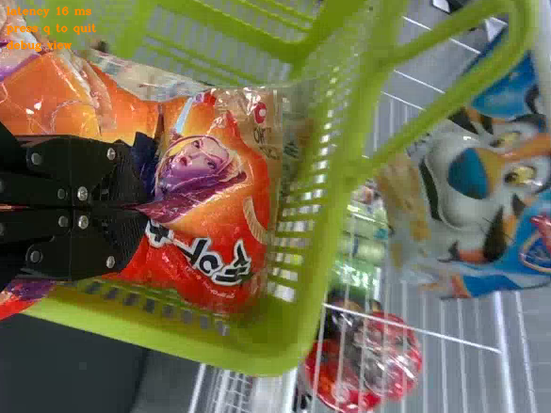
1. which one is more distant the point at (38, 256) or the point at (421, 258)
the point at (421, 258)
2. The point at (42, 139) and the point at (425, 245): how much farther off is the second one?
10.7 inches
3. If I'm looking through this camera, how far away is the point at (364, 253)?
27.0 inches
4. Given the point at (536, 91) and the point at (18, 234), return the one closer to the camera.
the point at (18, 234)
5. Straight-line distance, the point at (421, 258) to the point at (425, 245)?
0.6 inches
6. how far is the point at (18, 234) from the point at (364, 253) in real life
25.0 inches
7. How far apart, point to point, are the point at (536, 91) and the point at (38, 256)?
15.6 inches
